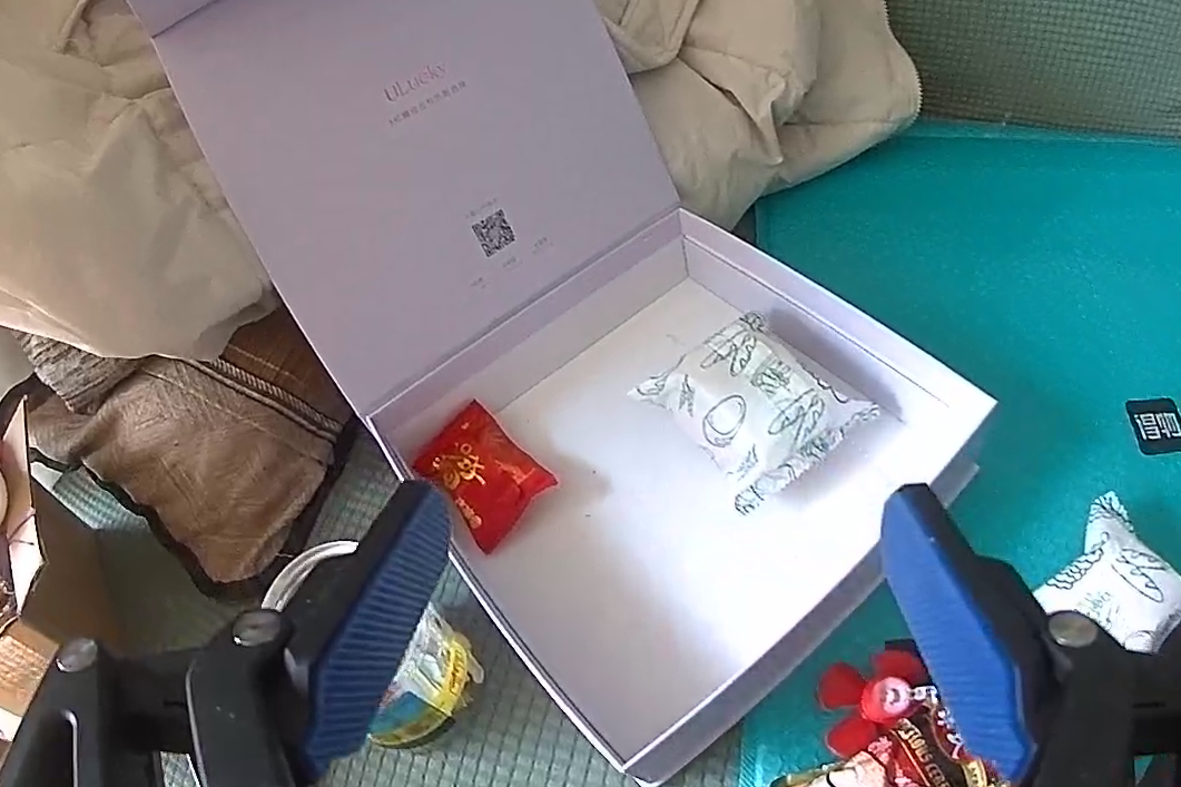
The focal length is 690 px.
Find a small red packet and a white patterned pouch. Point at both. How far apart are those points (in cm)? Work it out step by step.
Small red packet: pixel (475, 461), depth ~ 33.7 cm
White patterned pouch: pixel (759, 411), depth ~ 31.3 cm
Gap in the image plane ~ 14.5 cm
Depth gap = 33.7 - 31.3 = 2.4 cm
Straight-line distance = sqrt(gap in the image plane**2 + depth gap**2) = sqrt(14.5**2 + 2.4**2) = 14.7 cm
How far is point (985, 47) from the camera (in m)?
0.53
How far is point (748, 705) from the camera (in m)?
0.25
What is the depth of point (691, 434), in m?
0.34
